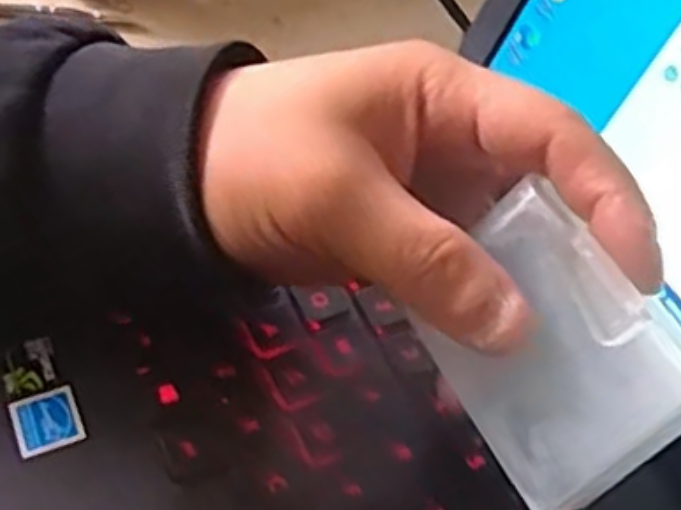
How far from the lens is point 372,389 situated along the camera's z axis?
1.021 ft

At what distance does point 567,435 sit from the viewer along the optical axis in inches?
9.23

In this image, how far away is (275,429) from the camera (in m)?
0.297

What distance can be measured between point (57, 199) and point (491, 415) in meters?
0.129

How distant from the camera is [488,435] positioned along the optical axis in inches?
9.70

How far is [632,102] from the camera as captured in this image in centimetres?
29.3

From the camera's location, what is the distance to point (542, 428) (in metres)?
0.239

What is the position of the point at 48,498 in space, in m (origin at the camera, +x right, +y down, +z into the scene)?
(-0.080, 0.065, 0.275)

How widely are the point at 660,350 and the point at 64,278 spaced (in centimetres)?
16.4

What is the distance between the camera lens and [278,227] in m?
0.241

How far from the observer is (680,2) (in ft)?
0.906

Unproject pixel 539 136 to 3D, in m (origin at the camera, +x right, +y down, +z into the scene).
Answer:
(0.048, -0.029, 0.239)

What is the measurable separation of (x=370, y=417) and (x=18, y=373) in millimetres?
106

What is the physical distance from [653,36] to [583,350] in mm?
104

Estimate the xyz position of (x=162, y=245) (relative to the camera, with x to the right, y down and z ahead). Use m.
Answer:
(-0.052, -0.003, 0.286)

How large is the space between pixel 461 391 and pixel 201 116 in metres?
0.095

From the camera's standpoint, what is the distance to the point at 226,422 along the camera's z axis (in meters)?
0.296
